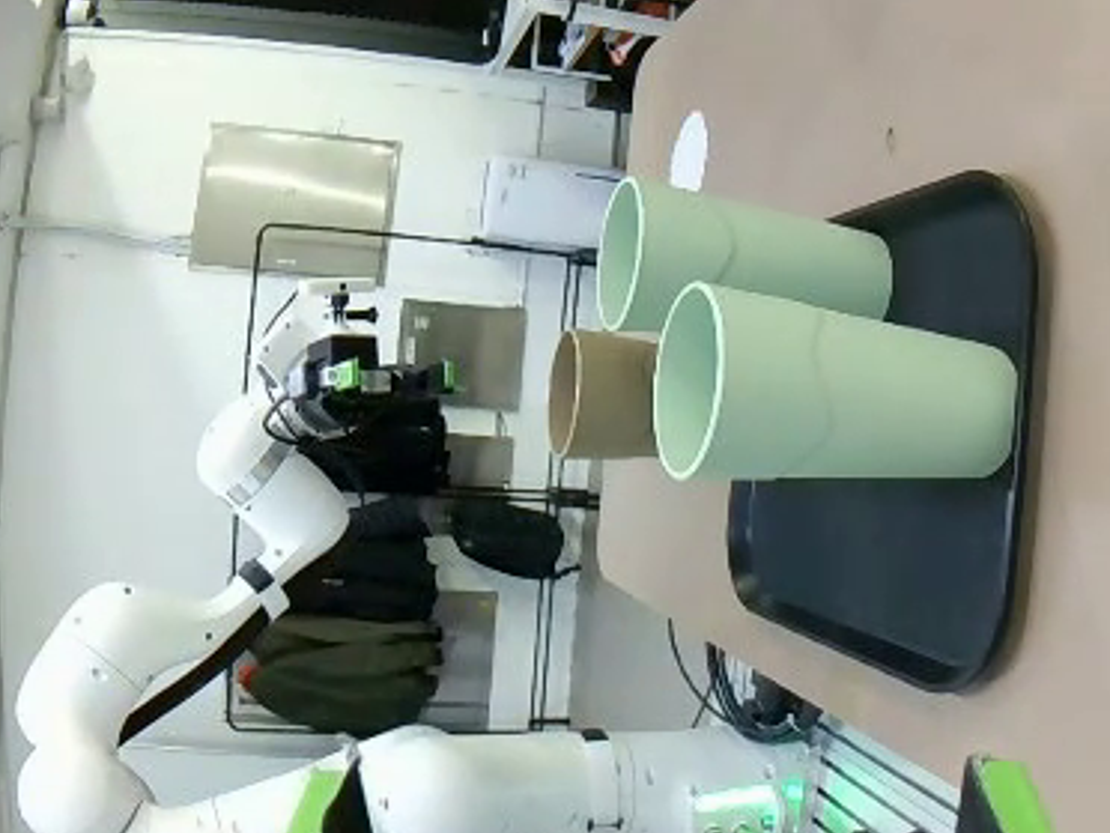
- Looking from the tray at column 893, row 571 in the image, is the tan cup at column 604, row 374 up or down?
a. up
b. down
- a
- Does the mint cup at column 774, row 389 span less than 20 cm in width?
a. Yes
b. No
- a
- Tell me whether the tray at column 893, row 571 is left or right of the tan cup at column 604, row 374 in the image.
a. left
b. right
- b
